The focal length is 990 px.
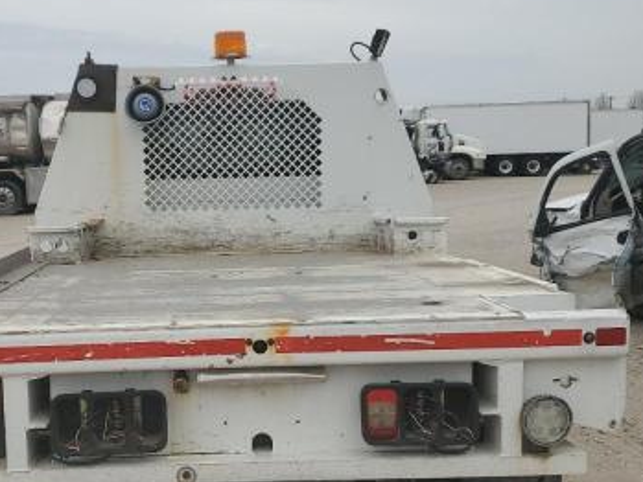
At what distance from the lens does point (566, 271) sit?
968 cm

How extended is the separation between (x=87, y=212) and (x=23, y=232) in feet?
45.9

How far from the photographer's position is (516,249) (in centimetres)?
1584

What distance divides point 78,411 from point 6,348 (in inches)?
11.8

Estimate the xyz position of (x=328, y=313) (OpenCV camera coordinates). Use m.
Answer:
(0.02, 0.23, 3.08)

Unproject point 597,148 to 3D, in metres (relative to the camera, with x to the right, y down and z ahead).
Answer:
(2.58, -0.86, 9.65)

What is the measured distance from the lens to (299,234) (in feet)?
17.7

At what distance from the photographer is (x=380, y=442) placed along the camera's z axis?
118 inches

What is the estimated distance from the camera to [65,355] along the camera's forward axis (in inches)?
110

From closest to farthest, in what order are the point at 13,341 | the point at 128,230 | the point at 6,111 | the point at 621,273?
the point at 13,341
the point at 128,230
the point at 621,273
the point at 6,111

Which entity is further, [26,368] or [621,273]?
[621,273]

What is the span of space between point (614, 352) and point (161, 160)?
120 inches

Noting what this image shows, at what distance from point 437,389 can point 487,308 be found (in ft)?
1.13

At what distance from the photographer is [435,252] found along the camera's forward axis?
5.03m

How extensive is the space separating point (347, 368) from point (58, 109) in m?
21.9

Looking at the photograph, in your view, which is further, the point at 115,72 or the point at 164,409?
the point at 115,72

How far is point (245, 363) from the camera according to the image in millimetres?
2844

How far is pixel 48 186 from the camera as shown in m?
5.18

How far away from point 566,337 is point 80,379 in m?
1.45

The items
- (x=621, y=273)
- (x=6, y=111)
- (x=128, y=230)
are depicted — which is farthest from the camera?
(x=6, y=111)

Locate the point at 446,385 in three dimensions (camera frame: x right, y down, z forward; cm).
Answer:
(37, 43, 299)

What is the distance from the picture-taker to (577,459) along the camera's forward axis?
3.08 m

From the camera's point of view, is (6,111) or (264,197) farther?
(6,111)
